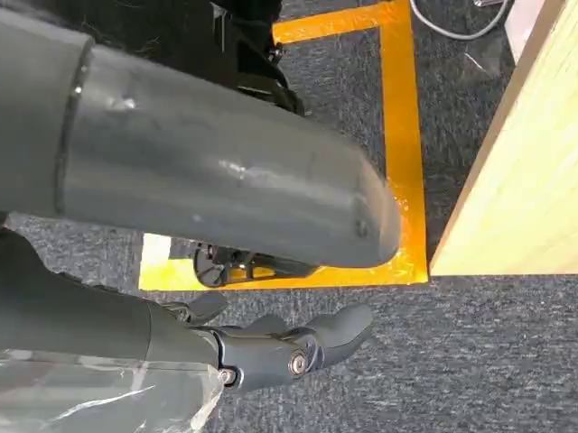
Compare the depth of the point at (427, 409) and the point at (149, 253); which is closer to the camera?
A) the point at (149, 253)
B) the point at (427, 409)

B)

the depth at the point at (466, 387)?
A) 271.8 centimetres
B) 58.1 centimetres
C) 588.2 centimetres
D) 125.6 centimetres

B)

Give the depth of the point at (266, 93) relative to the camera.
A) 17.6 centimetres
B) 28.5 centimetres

B)

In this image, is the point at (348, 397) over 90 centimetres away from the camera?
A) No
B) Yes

A)

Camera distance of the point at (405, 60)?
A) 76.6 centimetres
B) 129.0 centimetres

A)

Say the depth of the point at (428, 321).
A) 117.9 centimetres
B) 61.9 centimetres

B)

